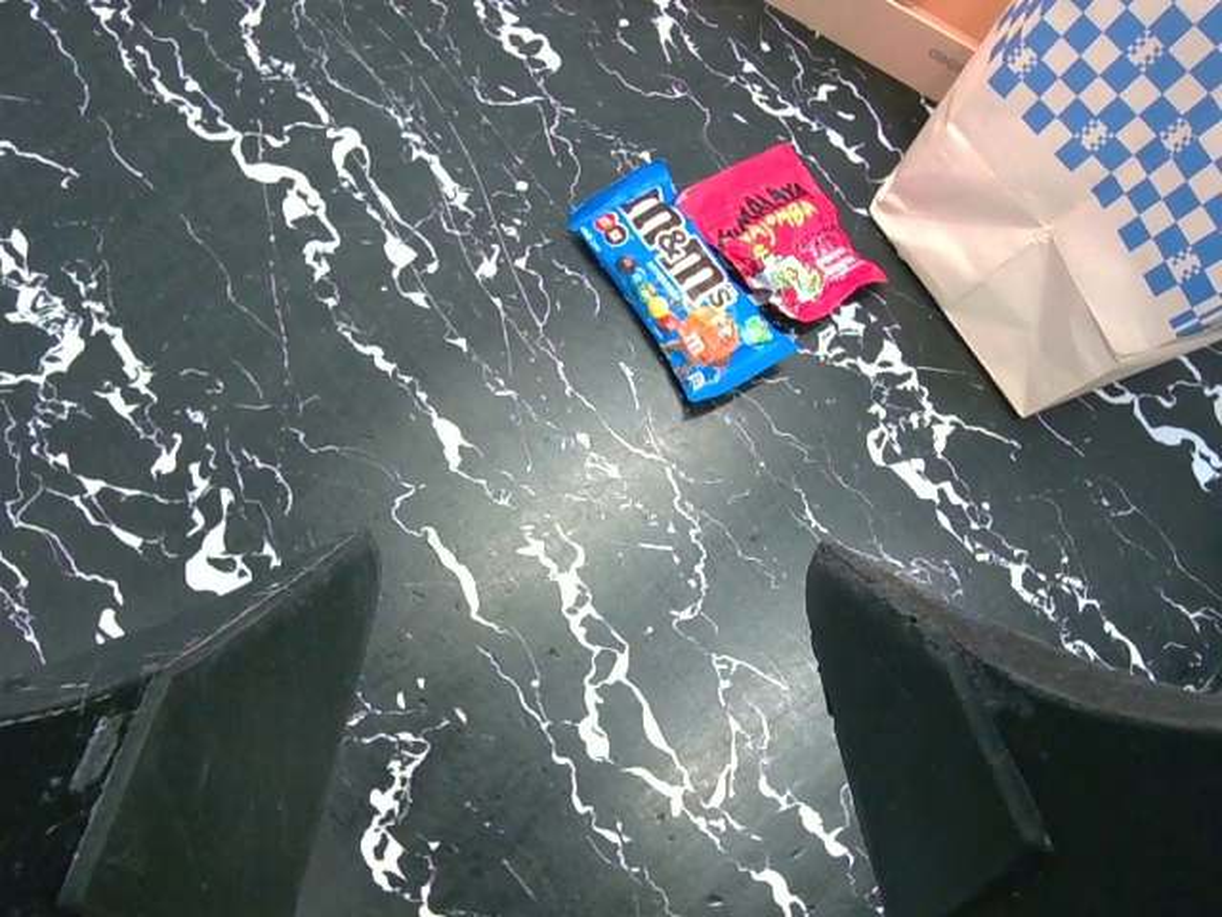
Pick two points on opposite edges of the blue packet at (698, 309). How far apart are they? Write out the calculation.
True span ~ 13.3 cm
Edge pixels: (613, 184), (747, 380)
Span in the image = sqrt((747 - 613)**2 + (380 - 184)**2) = 237 px
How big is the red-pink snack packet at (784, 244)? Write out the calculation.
True span ~ 10.2 cm
Edge pixels: (731, 169), (832, 310)
Span in the image = sqrt((832 - 731)**2 + (310 - 169)**2) = 173 px
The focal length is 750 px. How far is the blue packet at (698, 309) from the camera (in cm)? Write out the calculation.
Depth = focal length * true span / span in the image = 750 * 13.3 / 237 = 42.1 cm
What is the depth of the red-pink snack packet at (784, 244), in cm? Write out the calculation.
Depth = focal length * true span / span in the image = 750 * 10.2 / 173 = 44.2 cm
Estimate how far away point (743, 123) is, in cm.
45.3
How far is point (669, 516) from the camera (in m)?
0.39
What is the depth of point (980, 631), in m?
0.10
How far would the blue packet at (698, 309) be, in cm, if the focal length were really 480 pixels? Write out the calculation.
Depth = focal length * true span / span in the image = 480 * 13.3 / 237 = 26.9 cm
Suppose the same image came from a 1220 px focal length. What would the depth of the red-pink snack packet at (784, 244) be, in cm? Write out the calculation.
Depth = focal length * true span / span in the image = 1220 * 10.2 / 173 = 71.9 cm
